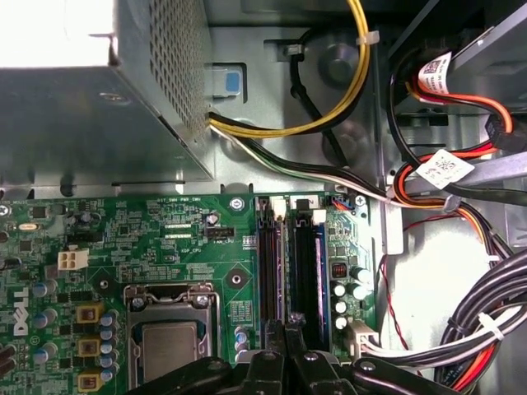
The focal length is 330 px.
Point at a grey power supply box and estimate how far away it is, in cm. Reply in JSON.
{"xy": [83, 115], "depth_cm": 7.2}
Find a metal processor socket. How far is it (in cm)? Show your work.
Position in the image: (169, 346)
Edges: (126, 337), (220, 332)
Apparent size = √((220 - 126)² + (337 - 332)²) = 94 px
Real size ≈ 5.1 cm
Distance = focal length · real size / apparent size = 330 · 5.1 / 94 = 17.9 cm
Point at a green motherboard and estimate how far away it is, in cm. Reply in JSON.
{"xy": [182, 239], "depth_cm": 18.8}
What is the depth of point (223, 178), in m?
0.201
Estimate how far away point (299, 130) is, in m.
0.159
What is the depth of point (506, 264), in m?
0.143
